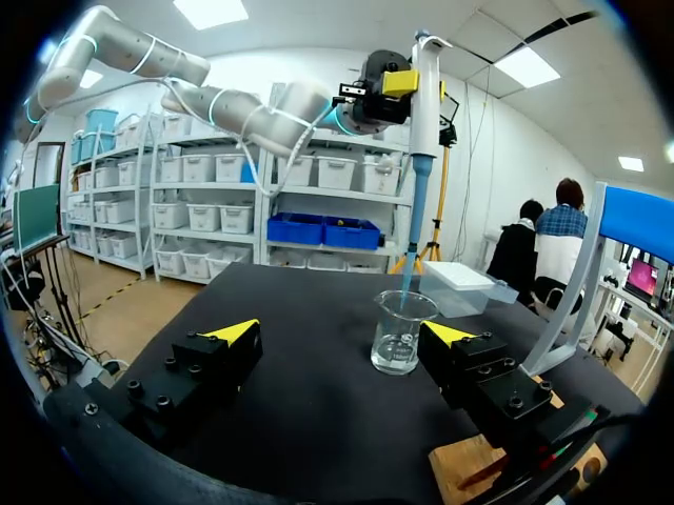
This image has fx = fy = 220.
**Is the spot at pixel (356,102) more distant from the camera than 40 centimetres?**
nope

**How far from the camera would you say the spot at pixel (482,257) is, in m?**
2.266 metres

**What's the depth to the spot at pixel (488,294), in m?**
0.343 metres

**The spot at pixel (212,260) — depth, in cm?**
161.4 centimetres

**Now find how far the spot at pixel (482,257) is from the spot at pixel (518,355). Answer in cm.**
248.5 centimetres

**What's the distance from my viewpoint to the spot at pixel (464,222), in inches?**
89.9 inches

